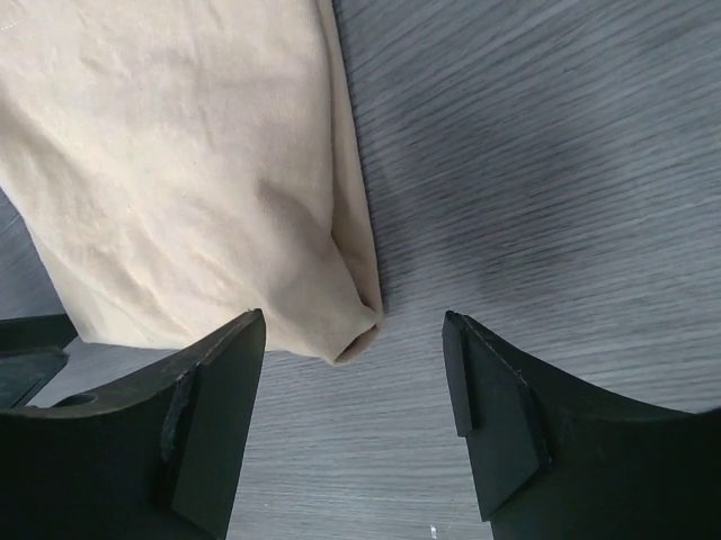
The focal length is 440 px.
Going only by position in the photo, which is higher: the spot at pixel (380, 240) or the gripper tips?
the spot at pixel (380, 240)

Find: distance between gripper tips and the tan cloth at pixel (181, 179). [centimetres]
9.5 centimeters

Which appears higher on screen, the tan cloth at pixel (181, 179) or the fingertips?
the tan cloth at pixel (181, 179)

